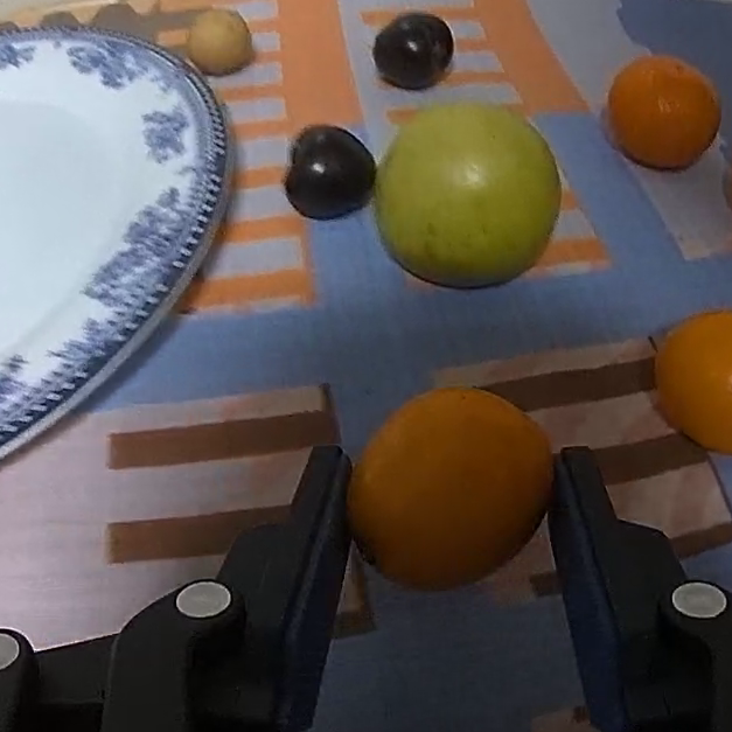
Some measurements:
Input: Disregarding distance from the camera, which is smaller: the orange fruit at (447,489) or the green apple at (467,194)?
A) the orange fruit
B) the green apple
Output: A
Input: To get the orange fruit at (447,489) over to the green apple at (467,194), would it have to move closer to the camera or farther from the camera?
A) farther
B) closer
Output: A
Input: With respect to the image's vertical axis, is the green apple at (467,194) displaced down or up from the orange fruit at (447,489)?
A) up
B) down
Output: A
